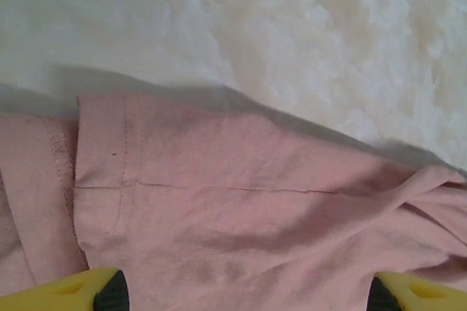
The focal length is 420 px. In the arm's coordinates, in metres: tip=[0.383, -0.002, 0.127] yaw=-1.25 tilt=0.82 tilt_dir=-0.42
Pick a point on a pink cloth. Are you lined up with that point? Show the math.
Pink cloth: at (247, 229)
Going straight down, the gripper lands at: (112, 243)
Offset right in the image ~ 0.068 m
Offset up in the image ~ 0.002 m
Image right, in the arm's axes = (cos(yaw), sin(yaw)) = (cos(-1.25), sin(-1.25)) = (0.315, -0.949)
Image up, in the arm's axes = (-sin(yaw), cos(yaw)) = (0.949, 0.315)
Move = offset right * image right + offset up * image up = 0.068 * (0.315, -0.949) + 0.002 * (0.949, 0.315) = (0.023, -0.064) m
Goal = tip + move = (0.383, -0.002) + (0.023, -0.064) = (0.406, -0.066) m
Distance to move = sqrt(0.023**2 + (-0.064)**2) = 0.068 m
Lined up (within 0.02 m)? 0.068 >= 0.02, so no
